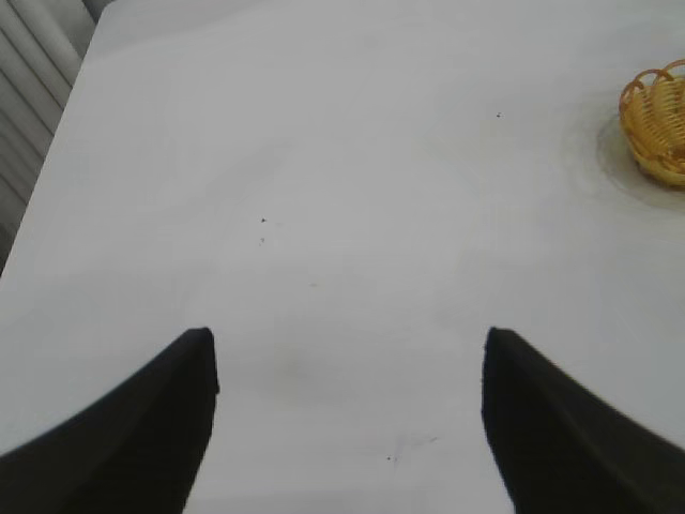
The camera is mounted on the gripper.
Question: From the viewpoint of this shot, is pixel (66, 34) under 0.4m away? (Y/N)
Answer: N

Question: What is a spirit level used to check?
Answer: A spirit level is used to check whether a surface is truly horizontal or vertical.

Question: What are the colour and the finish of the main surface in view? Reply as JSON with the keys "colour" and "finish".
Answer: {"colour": "white or light grey", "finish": "smooth, with a few small dark specks"}

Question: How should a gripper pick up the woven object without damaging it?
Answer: Grip the rim gently; don't crush it.

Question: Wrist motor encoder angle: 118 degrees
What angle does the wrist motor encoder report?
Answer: The wrist motor encoder reports 118 degrees.

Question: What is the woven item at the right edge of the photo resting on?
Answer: It is resting on a pale, smooth surface.

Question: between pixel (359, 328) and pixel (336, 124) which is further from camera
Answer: pixel (336, 124)

